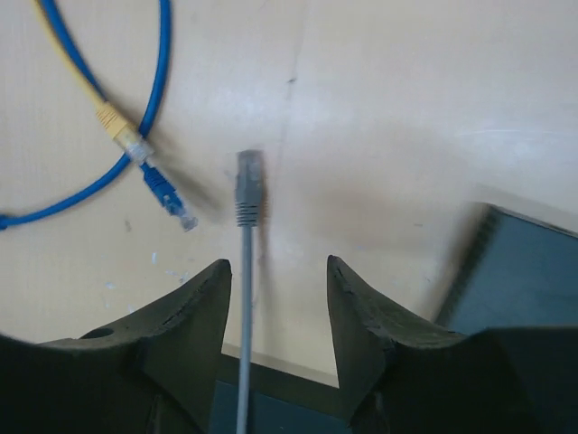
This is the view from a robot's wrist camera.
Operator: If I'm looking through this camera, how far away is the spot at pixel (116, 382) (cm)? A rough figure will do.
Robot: 5
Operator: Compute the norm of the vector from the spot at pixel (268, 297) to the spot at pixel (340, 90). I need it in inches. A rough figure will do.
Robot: 5
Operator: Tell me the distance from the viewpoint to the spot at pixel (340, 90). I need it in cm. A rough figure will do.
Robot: 19
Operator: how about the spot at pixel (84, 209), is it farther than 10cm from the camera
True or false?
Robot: true
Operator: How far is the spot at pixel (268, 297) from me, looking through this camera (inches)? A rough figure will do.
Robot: 9
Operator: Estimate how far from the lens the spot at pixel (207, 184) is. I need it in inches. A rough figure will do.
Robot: 9
